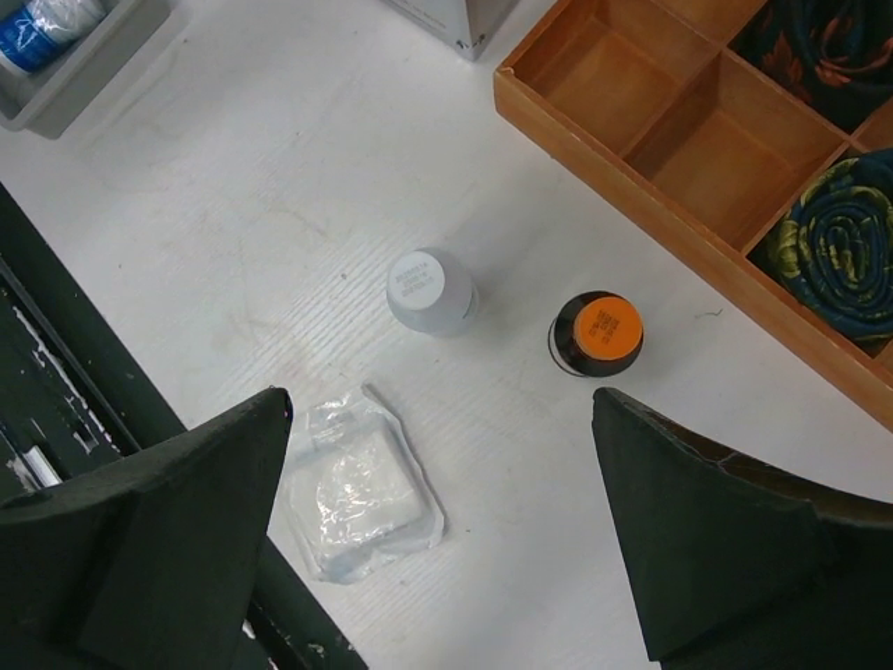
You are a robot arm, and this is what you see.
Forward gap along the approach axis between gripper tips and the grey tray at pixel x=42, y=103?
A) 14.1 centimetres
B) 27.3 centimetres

B

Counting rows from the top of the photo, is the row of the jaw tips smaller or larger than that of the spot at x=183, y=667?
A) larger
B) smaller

B

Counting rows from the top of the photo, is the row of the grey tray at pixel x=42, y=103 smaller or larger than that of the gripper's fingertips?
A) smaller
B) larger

A

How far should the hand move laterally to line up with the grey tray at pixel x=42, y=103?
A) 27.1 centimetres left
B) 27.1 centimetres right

A

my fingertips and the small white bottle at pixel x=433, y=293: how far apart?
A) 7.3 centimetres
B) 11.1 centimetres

B

